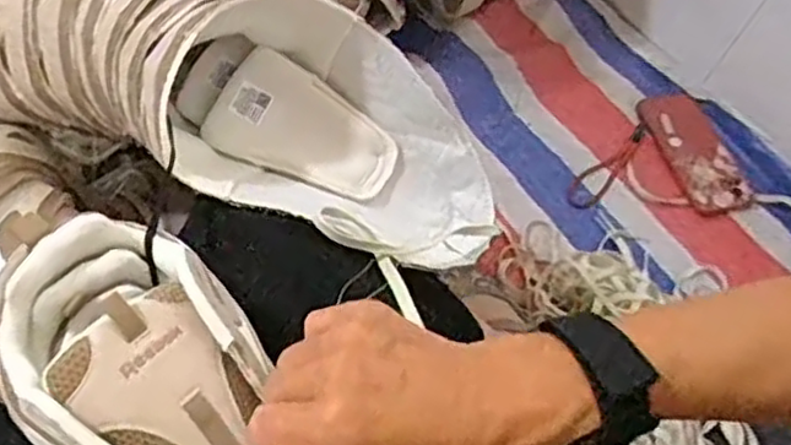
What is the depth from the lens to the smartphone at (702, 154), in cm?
93.8
